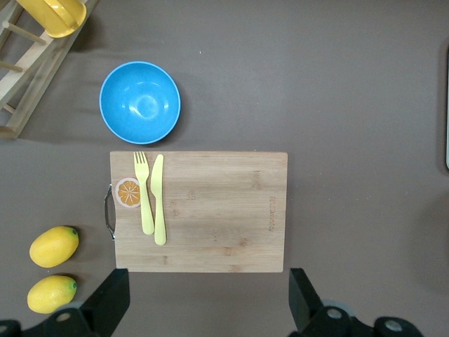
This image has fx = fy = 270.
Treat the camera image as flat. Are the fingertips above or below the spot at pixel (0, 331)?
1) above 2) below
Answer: 1) above
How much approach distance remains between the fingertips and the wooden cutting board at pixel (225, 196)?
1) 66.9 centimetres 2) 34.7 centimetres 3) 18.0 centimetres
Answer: 2) 34.7 centimetres
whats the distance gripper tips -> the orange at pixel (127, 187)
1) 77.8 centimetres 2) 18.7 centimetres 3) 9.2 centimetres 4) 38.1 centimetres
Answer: 4) 38.1 centimetres
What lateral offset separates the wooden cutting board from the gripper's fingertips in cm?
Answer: 0.8 centimetres to the right.
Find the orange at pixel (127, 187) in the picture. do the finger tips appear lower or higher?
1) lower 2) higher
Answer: 1) lower
